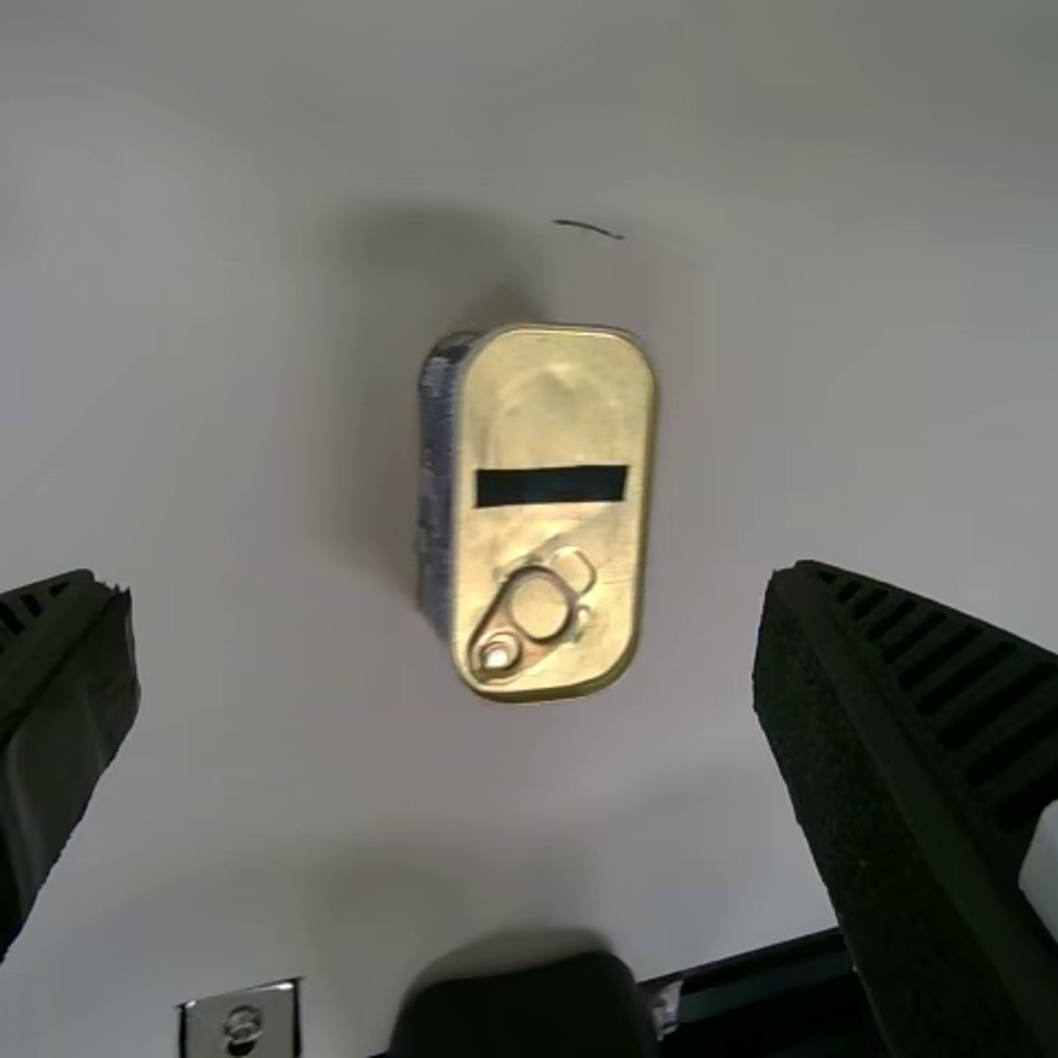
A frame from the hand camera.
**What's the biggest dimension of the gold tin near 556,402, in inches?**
Somewhere around 3.8 inches.

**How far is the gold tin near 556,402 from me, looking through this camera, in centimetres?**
That's 21.1 centimetres.

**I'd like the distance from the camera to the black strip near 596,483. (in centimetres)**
Maybe 21.9 centimetres.

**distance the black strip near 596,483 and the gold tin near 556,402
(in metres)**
It comes to 0.024 metres.

